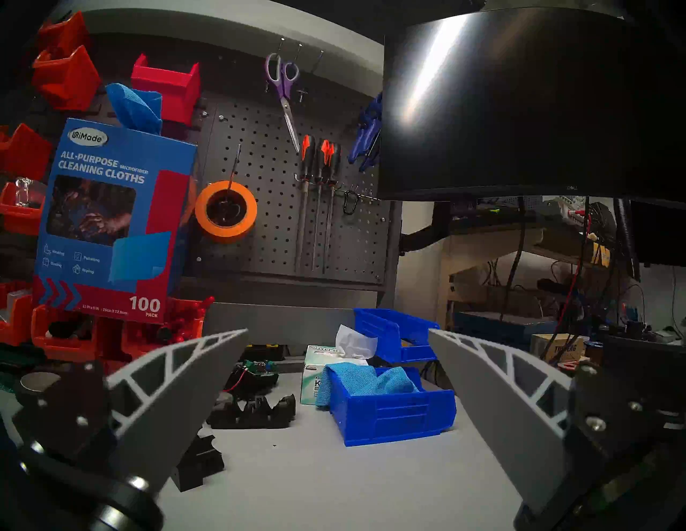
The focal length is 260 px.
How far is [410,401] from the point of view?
359 millimetres

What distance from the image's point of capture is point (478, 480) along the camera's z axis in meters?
0.264

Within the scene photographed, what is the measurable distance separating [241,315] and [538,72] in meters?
0.669

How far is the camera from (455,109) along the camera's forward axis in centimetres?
39.6

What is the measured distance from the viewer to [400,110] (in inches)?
17.74

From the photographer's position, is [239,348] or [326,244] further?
[326,244]

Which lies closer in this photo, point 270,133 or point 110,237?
point 110,237

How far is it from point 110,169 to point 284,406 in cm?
39.3

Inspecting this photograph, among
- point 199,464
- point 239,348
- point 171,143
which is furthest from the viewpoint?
point 171,143

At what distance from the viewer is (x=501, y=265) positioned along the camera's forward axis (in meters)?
1.049

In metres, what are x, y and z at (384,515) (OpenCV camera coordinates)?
(0.046, 0.251, 0.217)

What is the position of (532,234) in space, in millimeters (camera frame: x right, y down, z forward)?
(499, -73, 618)

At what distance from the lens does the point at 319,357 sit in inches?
18.96

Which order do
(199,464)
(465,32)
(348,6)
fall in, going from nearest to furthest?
(199,464) → (465,32) → (348,6)

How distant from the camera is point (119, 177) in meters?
0.276

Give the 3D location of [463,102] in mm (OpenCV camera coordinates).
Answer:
(204, -264, 390)

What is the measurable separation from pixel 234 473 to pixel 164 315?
8.24 inches

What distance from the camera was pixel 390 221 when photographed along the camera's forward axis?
693 millimetres

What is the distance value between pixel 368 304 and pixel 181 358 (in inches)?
26.41

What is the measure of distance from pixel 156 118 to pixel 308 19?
72.3 centimetres

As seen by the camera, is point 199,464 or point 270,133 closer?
point 199,464

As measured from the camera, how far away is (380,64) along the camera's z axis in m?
0.826

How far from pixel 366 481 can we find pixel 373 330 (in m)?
0.290
